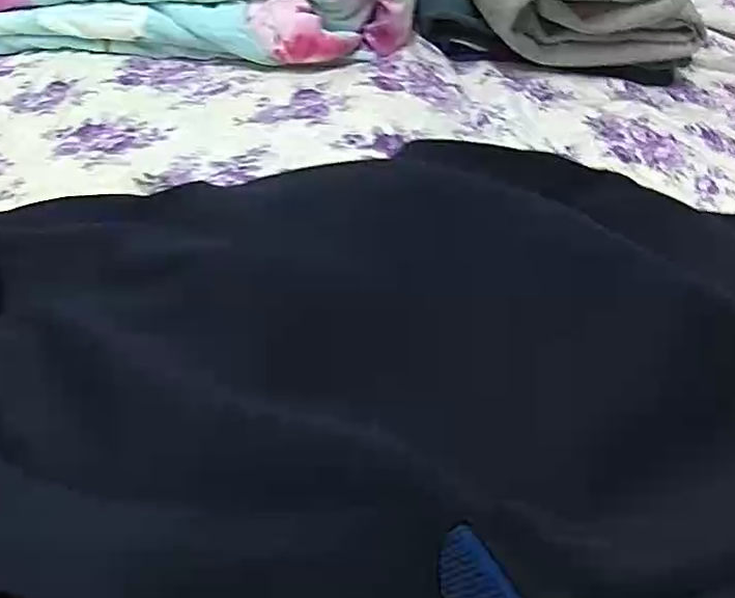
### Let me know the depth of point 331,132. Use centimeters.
It's 31.6 cm away.

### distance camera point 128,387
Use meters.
About 0.145 m.

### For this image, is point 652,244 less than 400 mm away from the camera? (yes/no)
Yes

